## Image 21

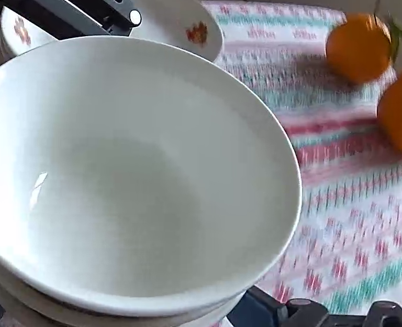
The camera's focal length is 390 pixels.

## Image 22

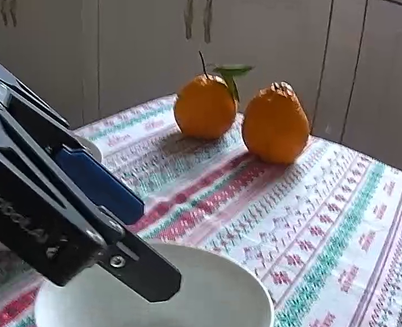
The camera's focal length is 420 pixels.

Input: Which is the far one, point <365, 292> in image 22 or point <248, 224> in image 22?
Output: I'd go with point <248, 224> in image 22.
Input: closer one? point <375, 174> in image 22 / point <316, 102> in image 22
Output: Point <375, 174> in image 22 is the nearer one.
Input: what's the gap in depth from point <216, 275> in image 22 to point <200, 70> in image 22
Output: 107.1 cm behind.
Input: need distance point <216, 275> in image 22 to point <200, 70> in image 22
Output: It comes to 112.0 cm.
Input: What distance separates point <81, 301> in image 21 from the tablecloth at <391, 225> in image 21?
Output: Close to 31.8 cm.
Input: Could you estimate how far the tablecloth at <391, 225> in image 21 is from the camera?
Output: Around 32.2 cm.
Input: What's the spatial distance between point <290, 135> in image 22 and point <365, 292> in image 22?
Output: That's roughly 21.4 cm.
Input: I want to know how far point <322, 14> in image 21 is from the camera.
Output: 52.1 cm, roughly.
